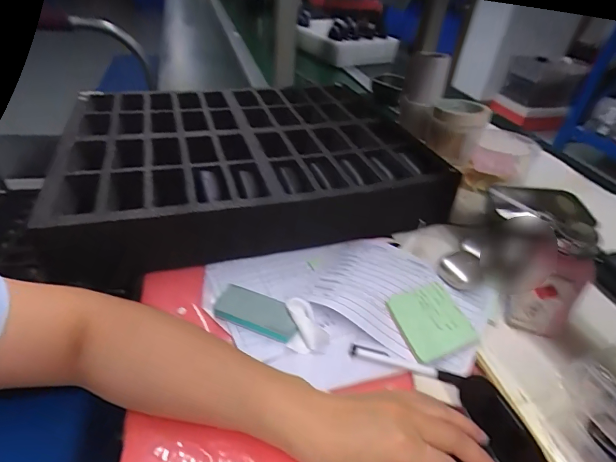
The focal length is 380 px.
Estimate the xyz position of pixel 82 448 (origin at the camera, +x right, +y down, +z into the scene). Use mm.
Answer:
(-384, 371, 640)

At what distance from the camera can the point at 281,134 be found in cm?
62.5

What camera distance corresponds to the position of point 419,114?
0.795 m

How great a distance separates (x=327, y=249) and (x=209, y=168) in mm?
199

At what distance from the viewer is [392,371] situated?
38.6cm

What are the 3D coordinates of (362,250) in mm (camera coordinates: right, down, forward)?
(73, 27, 502)

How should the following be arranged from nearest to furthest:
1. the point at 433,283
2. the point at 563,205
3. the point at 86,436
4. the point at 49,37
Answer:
the point at 563,205 < the point at 433,283 < the point at 86,436 < the point at 49,37

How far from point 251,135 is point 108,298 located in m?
0.357

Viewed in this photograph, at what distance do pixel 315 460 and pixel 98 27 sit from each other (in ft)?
3.721

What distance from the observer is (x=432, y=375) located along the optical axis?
37.9 cm

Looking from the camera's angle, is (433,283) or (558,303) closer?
(558,303)

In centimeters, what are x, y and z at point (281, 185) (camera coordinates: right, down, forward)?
(-3.6, -6.0, 49.6)

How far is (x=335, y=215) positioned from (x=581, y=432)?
0.325m

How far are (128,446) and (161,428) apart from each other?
2.7 cm

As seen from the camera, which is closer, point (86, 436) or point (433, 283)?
point (433, 283)

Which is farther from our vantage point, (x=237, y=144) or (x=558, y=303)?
(x=237, y=144)

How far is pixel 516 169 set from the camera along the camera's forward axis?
2.190 ft

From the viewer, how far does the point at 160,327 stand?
1.075ft

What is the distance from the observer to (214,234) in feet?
1.420

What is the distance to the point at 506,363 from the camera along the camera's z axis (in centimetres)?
39.4

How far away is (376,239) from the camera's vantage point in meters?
0.524

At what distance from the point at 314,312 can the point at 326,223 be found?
0.132m

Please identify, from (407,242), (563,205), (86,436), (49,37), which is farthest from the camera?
(49,37)
